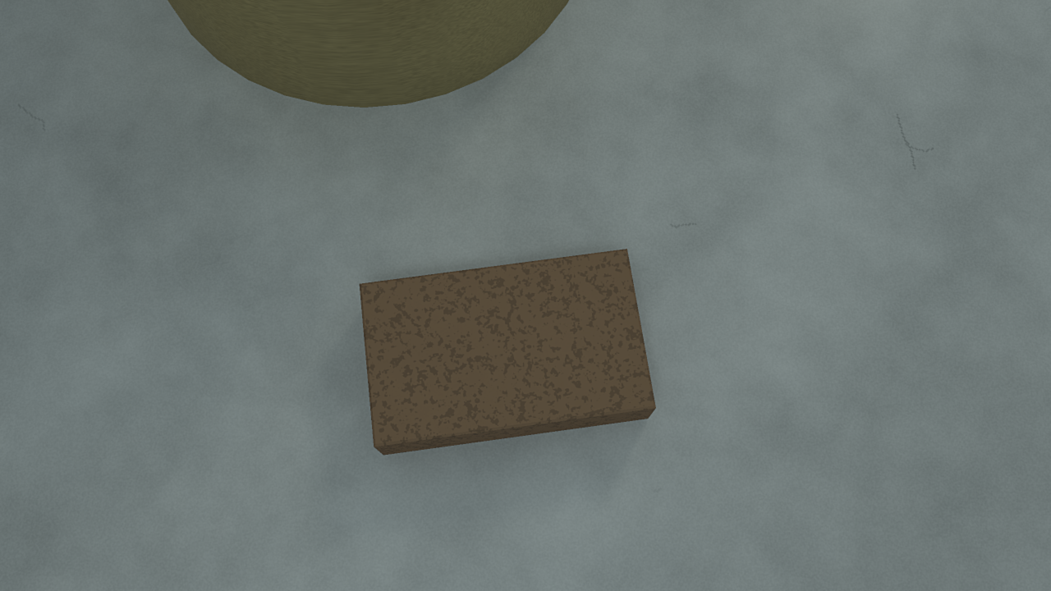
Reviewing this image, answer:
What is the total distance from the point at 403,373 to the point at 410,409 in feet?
0.042

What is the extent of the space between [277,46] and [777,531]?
0.252 m

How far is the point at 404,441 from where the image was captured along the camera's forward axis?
1.031ft

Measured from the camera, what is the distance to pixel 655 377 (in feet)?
1.131

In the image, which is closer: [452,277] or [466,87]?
[452,277]

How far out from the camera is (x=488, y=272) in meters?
0.332

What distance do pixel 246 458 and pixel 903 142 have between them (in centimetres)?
28.4

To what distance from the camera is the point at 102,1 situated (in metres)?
0.393

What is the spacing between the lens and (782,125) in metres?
0.375

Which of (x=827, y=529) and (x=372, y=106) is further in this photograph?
(x=372, y=106)

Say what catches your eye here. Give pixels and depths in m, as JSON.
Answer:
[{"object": "box", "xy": [504, 352], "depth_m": 0.323}]

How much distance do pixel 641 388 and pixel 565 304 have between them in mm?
40

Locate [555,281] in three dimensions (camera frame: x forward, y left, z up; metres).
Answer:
(0.331, -0.011, 0.005)

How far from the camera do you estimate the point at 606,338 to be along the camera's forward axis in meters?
0.324

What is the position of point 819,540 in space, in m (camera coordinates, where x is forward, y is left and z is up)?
(0.327, -0.104, -0.087)

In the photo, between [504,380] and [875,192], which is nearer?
[504,380]

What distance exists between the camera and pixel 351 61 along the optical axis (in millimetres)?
342

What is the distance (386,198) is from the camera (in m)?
0.366
